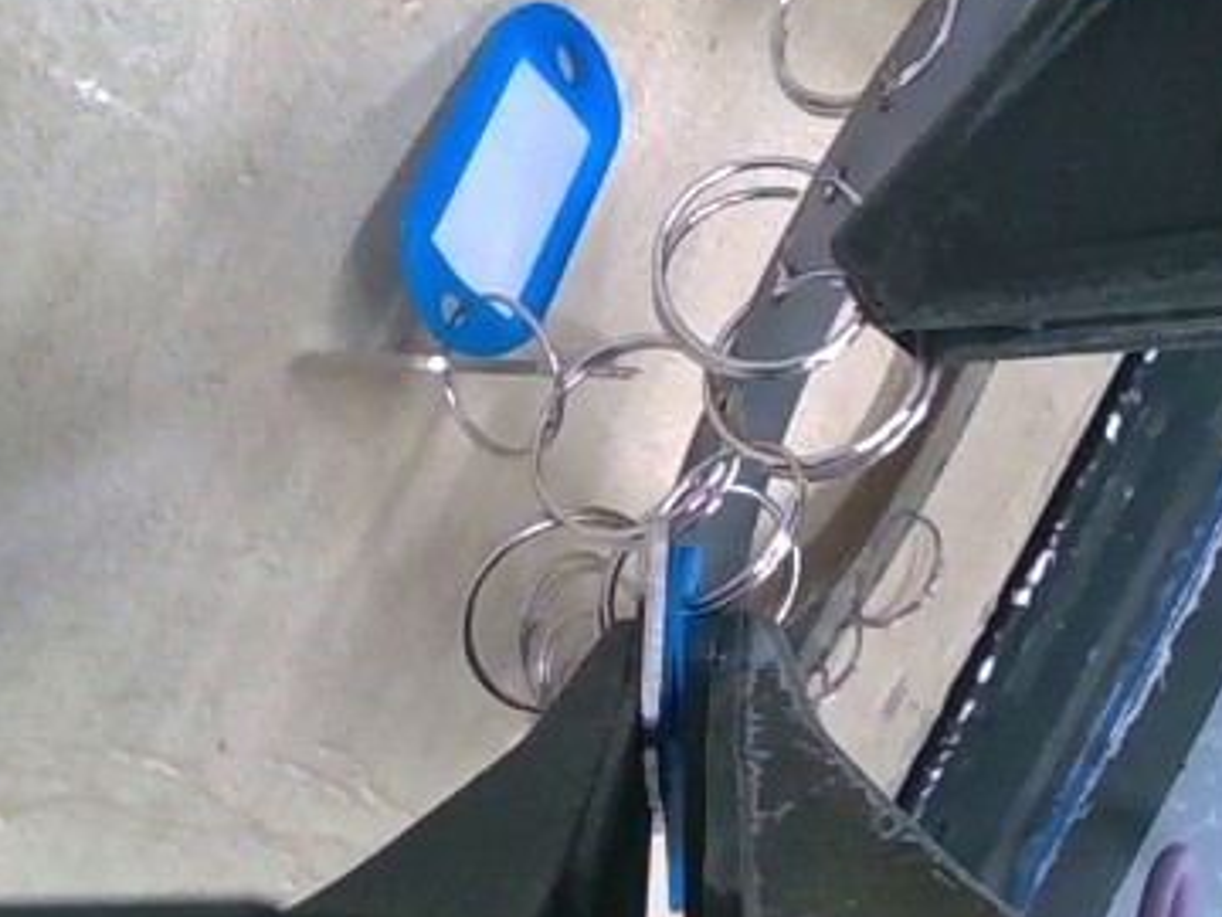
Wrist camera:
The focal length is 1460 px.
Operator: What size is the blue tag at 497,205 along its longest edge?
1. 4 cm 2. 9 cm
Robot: 1.
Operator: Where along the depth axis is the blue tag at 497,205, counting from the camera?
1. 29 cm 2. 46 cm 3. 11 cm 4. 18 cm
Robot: 4.
